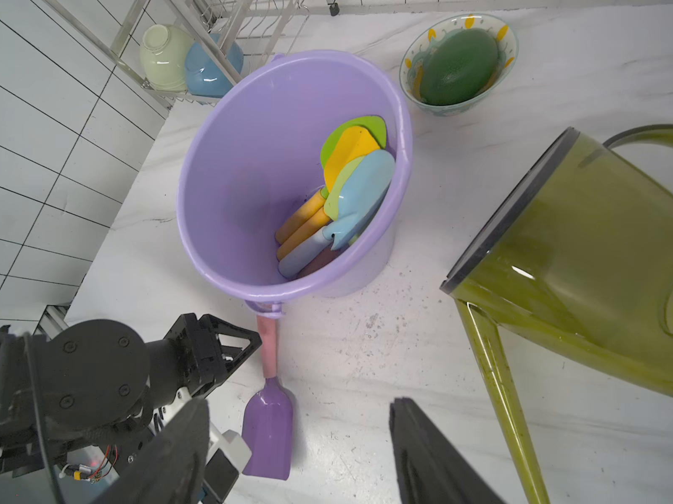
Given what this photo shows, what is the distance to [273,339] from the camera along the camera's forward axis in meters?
0.341

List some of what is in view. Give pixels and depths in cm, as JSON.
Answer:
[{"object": "bowl", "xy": [457, 66], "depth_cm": 33.7}, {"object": "watering can", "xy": [589, 271], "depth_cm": 22.8}]

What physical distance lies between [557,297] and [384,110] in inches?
7.30

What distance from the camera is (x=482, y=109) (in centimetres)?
38.6

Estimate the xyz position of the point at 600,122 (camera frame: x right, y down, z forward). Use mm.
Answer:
(280, -130, 346)

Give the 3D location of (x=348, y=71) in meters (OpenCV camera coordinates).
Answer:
(0.008, -0.139, 0.238)

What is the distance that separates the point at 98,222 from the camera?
563mm

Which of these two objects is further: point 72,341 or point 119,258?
point 119,258

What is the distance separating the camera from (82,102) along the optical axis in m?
0.475

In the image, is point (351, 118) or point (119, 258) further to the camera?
point (119, 258)

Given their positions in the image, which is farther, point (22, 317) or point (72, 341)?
point (22, 317)

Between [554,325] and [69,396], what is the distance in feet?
1.096

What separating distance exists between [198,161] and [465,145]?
31.9 centimetres

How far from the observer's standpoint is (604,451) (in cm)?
27.4

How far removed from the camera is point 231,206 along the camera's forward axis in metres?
0.310

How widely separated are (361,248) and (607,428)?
0.900 feet

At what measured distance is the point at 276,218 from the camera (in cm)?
38.7

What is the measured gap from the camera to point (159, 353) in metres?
0.228
